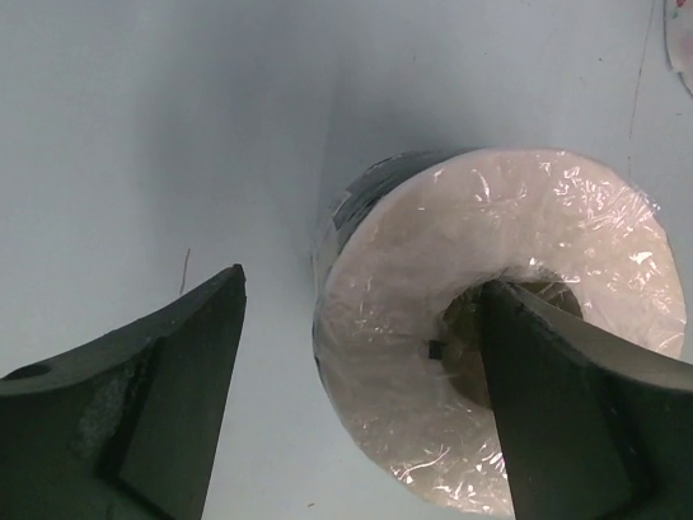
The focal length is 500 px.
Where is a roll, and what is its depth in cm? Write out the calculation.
Position in the image: (430, 226)
Opposite edges: (347, 430), (615, 174)
Size in the image = √((615 - 347)² + (430 - 174)²) = 371 px
True size ≈ 9.4 cm
Depth = focal length · true size / size in the image = 500 · 9.4 / 371 = 12.7 cm
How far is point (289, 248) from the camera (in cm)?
21.9
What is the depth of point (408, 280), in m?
0.121
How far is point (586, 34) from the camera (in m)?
0.224
